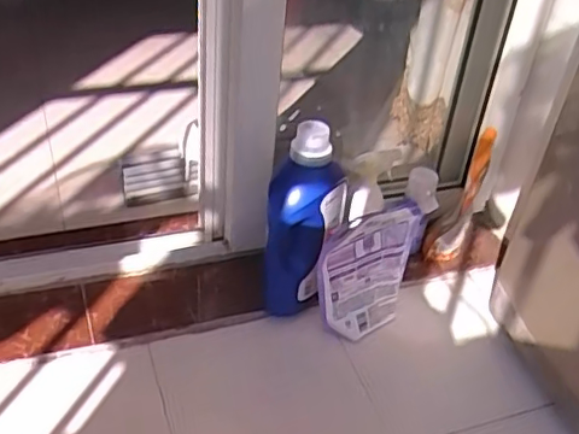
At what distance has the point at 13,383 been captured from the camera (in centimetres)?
102.1

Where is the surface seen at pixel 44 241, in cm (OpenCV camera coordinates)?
(-44.2, 4.5, 125.5)

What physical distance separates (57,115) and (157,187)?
1.059ft

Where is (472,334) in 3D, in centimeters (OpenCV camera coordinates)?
(31.2, 20.1, 117.4)

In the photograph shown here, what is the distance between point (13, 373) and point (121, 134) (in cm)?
63.4

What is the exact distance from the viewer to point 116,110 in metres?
1.537

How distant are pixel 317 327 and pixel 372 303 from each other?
3.89 inches

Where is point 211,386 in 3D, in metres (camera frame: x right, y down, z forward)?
(-0.117, 0.255, 1.044)

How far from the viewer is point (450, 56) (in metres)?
1.336

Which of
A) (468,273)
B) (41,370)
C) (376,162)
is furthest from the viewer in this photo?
(468,273)

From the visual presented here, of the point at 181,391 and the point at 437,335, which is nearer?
the point at 181,391

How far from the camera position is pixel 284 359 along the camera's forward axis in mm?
1096

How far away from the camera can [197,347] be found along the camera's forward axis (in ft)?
3.621

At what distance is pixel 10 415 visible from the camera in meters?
1.001

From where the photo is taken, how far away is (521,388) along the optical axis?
1.077 metres

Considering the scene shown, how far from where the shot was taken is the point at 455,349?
1.153 m

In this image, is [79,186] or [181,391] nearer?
[181,391]

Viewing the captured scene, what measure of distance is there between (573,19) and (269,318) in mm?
694

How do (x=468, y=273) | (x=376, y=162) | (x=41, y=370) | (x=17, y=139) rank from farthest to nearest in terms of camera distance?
1. (x=17, y=139)
2. (x=468, y=273)
3. (x=376, y=162)
4. (x=41, y=370)

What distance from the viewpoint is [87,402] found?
0.997 m

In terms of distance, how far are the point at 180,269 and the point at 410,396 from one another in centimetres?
44.4

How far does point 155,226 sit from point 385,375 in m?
0.511

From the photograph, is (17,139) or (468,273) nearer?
(468,273)
